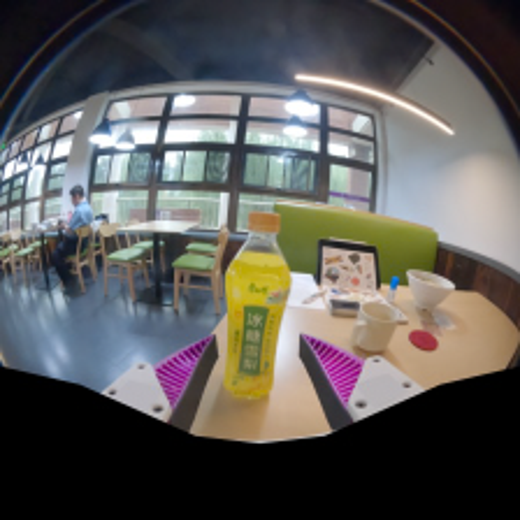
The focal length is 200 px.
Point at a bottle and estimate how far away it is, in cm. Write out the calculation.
Location: (258, 277)
Edge pixels: (228, 304), (283, 305)
Apparent size = √((283 − 228)² + (305 − 304)²) = 55 px
True size ≈ 5.4 cm
Distance from the camera = focal length × true size / apparent size = 200 × 5.4 / 55 = 19.6 cm
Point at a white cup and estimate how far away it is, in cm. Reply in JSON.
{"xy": [374, 328], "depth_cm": 30.1}
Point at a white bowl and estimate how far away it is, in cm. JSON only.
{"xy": [428, 289], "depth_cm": 43.6}
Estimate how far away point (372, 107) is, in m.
2.310
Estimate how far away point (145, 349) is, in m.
1.292
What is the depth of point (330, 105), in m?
2.579
